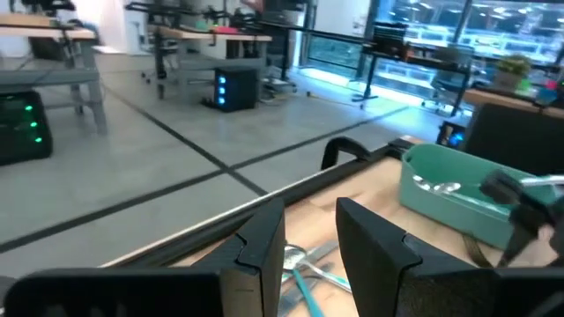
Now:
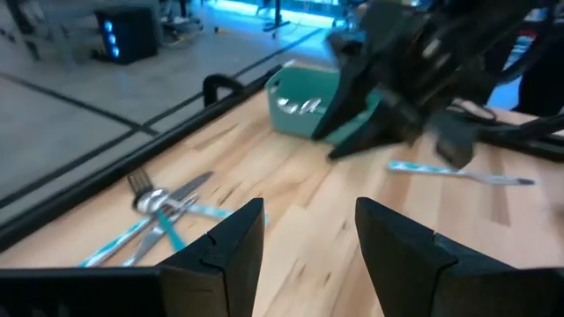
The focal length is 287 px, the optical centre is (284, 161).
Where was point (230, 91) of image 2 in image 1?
[354, 156]
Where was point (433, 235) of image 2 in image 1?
on the gripper
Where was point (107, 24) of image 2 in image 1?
[221, 78]
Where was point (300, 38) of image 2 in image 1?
[388, 112]
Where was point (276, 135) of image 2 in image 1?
[404, 210]
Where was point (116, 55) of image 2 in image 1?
[221, 103]
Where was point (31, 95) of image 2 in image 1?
[149, 126]
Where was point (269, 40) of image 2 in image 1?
[356, 110]
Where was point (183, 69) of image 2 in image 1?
[274, 124]
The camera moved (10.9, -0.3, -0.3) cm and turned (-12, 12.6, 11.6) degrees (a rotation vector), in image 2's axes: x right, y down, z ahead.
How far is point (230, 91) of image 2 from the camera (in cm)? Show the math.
In image 1: (354, 156)
Lens distortion: small
Corrected for the turn = (354, 156) rotated by (12, -12.6, -11.6) degrees = (282, 88)
Disparity in x = 282 - 230 = 52 px
Pixels from centre = 282 - 284 = -2 px
Depth = (focal length * move right - pixels from centre * move ahead) / disparity = (287 * 10.9 - (-2) * (-0.3)) / 52 = (3128.3 - 0.6) / 52 = 3127.7 / 52 = 60.1 cm
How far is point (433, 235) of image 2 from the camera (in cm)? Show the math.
In image 1: it moves with the camera, so can't triangulate
Depth by eye ~ 7.3 cm
